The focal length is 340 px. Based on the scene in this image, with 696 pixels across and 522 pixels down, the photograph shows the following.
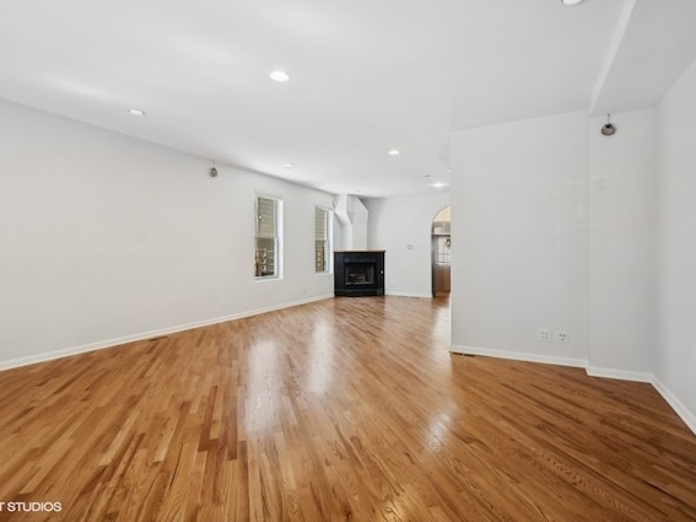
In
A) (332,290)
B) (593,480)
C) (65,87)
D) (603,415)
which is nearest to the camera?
(593,480)

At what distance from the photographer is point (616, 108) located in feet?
10.3

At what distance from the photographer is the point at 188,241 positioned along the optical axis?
5.26 meters

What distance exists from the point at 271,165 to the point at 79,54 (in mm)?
3395

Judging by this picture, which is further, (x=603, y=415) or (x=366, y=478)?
(x=603, y=415)

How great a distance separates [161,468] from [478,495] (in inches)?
65.3

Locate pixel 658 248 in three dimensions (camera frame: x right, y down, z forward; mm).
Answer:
(2786, -110, 3016)

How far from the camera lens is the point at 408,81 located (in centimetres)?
301

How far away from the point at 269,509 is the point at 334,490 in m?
0.32

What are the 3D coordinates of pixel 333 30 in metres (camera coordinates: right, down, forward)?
(-0.10, -1.58, 2.31)

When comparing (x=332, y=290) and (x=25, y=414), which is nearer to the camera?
(x=25, y=414)

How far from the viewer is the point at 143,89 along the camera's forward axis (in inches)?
125

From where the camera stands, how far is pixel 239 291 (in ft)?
20.3

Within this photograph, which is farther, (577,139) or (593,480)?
(577,139)

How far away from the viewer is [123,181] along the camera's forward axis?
444 cm

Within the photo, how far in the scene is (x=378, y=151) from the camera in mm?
5210

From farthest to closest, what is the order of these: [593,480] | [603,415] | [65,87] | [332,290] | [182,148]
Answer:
[332,290]
[182,148]
[65,87]
[603,415]
[593,480]

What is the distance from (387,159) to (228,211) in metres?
2.89

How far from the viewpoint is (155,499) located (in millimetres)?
1602

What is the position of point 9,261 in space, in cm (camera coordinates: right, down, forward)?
(-347, 0, 346)

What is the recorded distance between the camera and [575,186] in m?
3.53

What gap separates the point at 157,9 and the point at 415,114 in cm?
255

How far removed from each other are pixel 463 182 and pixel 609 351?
2.31 metres
